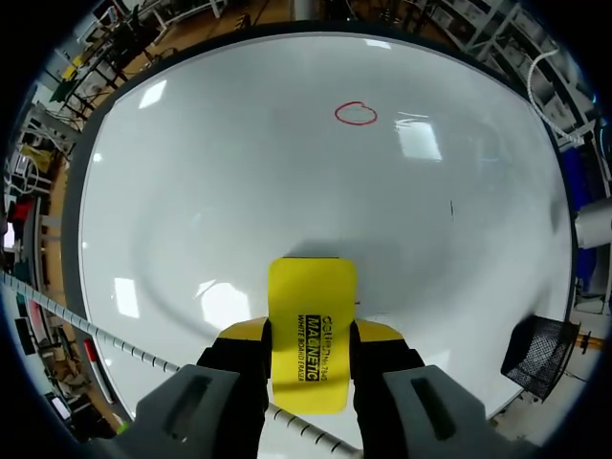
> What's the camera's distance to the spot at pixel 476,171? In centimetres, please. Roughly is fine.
14 cm.
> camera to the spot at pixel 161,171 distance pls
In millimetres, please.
143 mm.
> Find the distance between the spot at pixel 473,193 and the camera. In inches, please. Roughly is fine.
5 in.
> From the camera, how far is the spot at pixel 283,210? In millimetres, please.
139 mm.
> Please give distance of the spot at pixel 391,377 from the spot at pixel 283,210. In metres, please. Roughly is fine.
0.12 m.
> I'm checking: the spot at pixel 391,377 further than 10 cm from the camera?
No.
